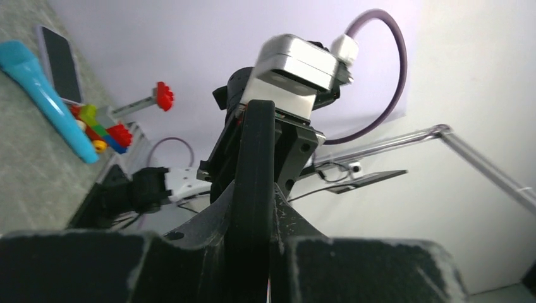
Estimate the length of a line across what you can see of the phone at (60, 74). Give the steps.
Real span ≈ 15.5 cm
Endpoints: (50, 29), (68, 103)
Apparent span = √((68 - 50)² + (103 - 29)²) = 76 px
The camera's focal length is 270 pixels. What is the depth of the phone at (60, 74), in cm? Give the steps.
Distance = focal length × real span / apparent span = 270 × 15.5 / 76 = 55.1 cm
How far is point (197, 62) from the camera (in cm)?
71.9
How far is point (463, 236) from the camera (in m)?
1.675
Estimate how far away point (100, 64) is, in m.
0.679
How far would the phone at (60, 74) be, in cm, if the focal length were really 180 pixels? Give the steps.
Distance = focal length × real span / apparent span = 180 × 15.5 / 76 = 36.7 cm
